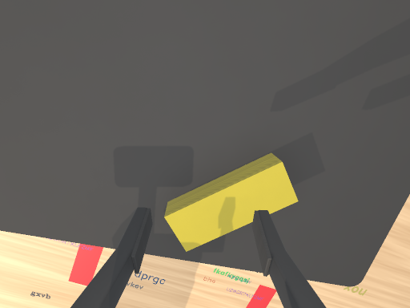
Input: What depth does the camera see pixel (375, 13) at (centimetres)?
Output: 17.8 cm
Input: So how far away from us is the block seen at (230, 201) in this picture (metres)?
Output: 0.190 m
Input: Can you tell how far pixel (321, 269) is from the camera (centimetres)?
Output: 25.1 cm
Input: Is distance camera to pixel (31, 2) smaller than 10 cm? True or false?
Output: False
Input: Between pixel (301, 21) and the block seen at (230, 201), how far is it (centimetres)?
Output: 16.1 cm
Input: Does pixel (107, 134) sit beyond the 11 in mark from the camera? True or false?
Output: False
